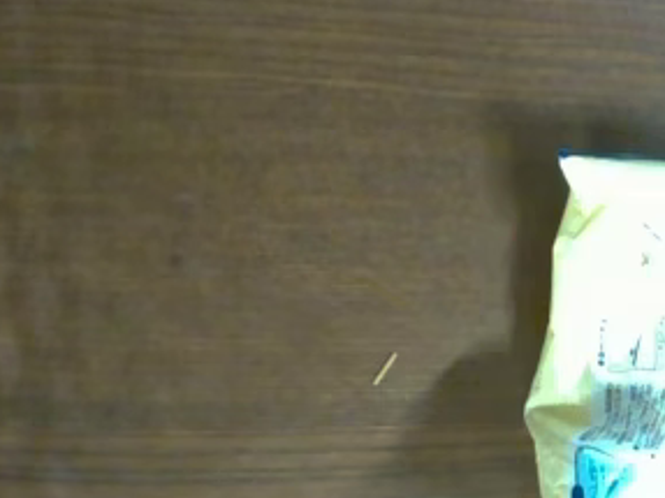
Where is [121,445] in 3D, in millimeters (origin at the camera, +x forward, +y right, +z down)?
(315, -89, 83)

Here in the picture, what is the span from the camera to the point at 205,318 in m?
0.32

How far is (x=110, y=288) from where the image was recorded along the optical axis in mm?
316

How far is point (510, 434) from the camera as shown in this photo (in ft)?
1.05

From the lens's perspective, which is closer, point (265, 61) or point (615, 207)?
point (615, 207)

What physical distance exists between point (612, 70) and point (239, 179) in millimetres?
167

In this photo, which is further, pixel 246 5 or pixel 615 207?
pixel 246 5

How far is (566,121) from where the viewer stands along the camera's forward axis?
12.67 inches

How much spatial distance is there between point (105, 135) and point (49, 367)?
3.94 inches

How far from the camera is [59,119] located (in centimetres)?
31.7

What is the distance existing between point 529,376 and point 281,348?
10.6cm

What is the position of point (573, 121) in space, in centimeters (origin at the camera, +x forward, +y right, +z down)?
(32.2, 10.3, -5.5)

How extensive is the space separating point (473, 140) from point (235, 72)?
4.14 inches

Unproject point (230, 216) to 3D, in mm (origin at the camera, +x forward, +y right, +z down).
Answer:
(318, -43, -14)

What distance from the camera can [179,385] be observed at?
0.32m

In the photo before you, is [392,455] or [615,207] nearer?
[615,207]

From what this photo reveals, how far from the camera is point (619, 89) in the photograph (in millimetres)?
323

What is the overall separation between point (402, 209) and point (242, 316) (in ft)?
0.27

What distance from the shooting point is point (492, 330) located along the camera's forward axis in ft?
1.05

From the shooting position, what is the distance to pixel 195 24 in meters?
0.32

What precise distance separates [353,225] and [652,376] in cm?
13.3
